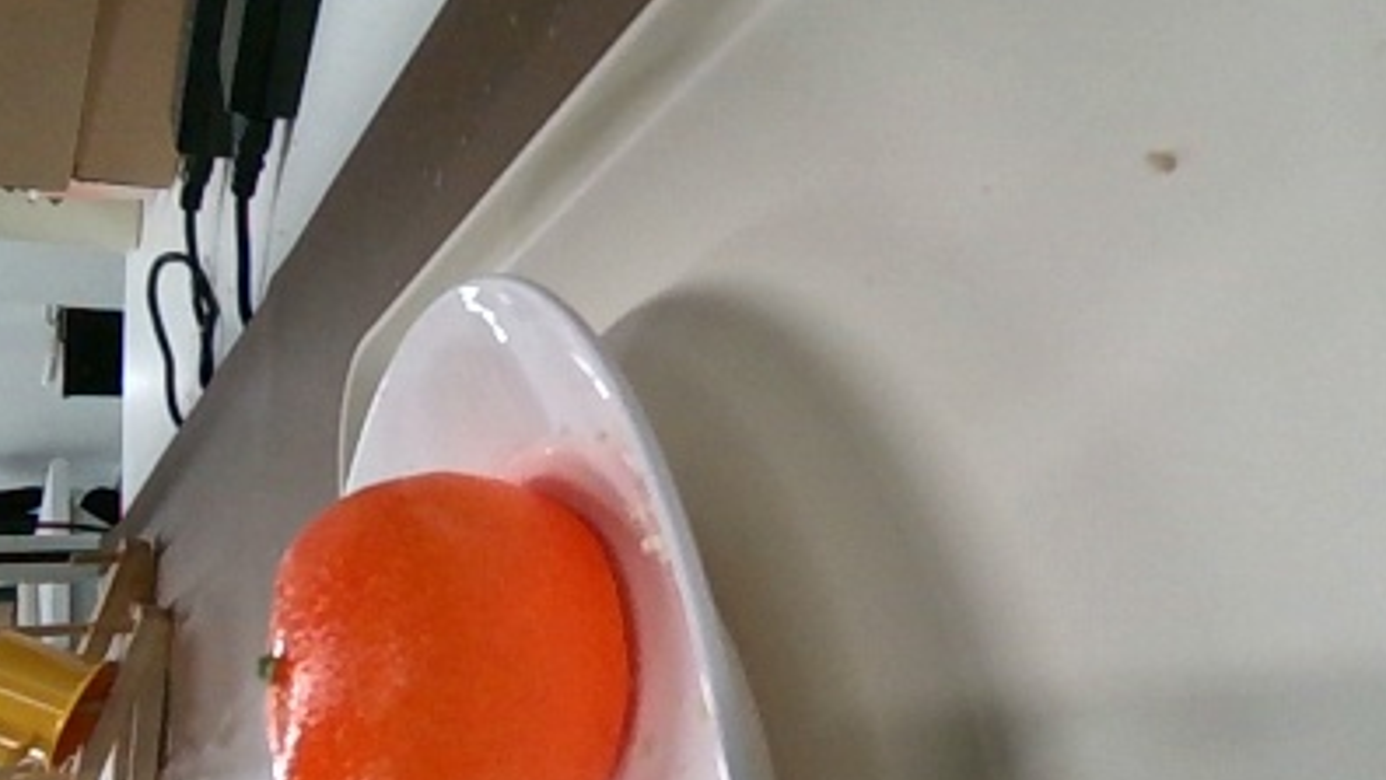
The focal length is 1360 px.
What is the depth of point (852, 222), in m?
0.204
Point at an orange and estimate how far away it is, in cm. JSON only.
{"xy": [449, 669], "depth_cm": 21.9}
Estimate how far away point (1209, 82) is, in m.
0.147
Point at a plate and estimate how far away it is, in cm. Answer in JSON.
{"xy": [502, 390], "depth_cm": 25.8}
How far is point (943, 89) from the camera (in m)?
0.187
